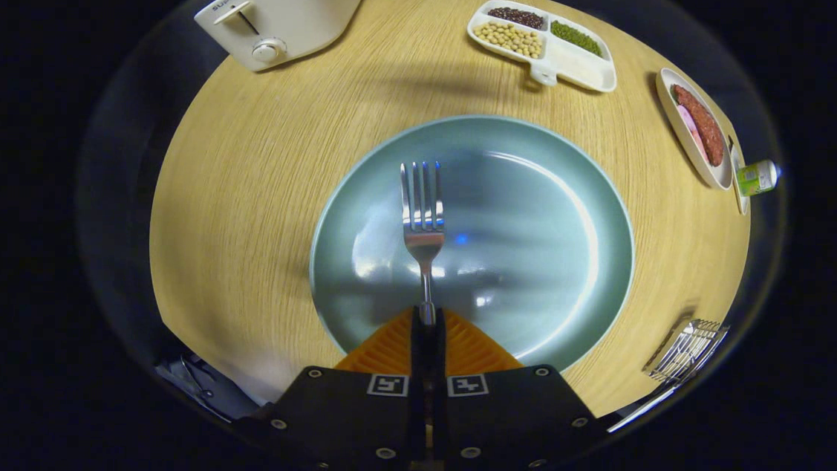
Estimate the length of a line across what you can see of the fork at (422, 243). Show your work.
Actual size ≈ 2.2 cm
Endpoints: (405, 244), (444, 242)
Apparent size = √((444 − 405)² + (244 − 242)²) = 39 px
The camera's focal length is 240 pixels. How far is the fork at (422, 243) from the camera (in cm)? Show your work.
Distance = focal length × actual size / apparent size = 240 × 2.2 / 39 = 13.5 cm
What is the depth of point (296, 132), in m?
0.184
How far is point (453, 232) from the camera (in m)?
0.162
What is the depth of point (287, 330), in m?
0.167
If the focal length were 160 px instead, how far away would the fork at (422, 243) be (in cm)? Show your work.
Distance = focal length × actual size / apparent size = 160 × 2.2 / 39 = 9.0 cm
